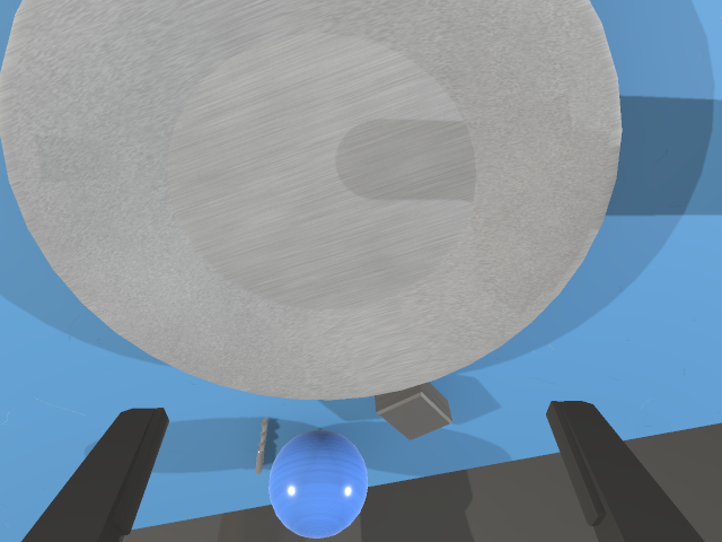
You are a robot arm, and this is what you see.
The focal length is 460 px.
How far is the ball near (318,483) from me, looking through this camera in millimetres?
257
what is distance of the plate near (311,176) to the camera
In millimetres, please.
186
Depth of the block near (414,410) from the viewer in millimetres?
265
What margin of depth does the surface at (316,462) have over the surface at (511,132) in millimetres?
90
